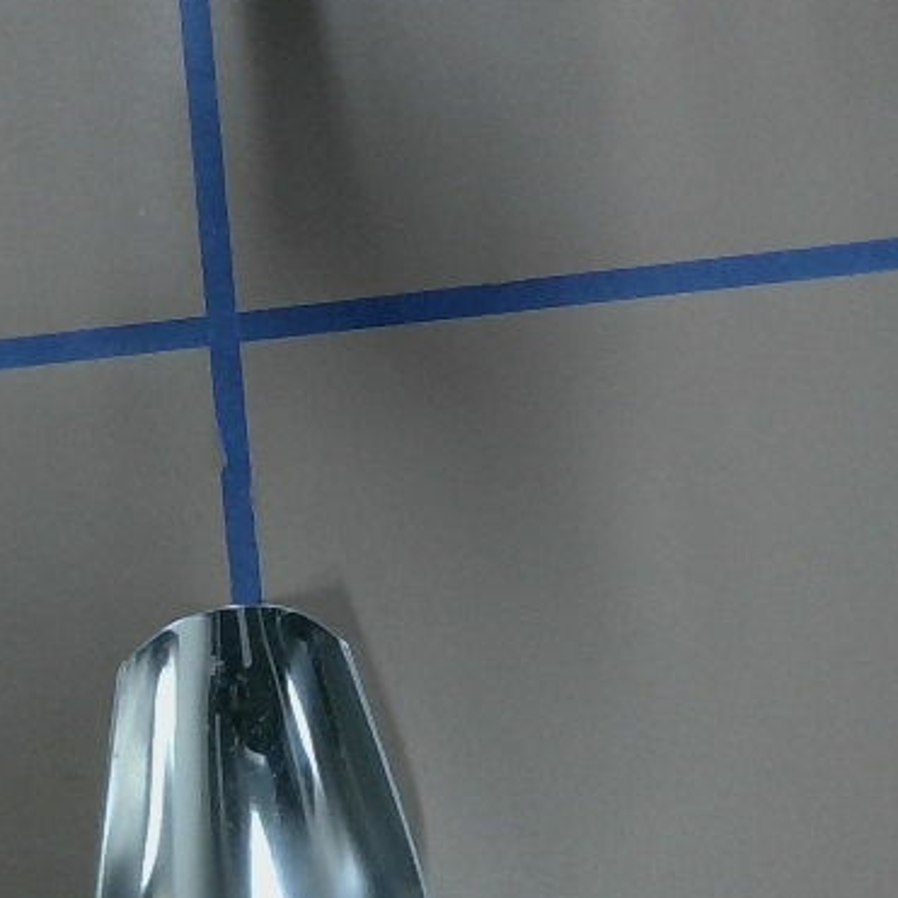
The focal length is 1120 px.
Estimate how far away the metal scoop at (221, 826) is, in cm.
33.4
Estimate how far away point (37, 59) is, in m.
0.374
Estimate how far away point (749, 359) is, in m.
0.353
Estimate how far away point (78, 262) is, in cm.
37.0
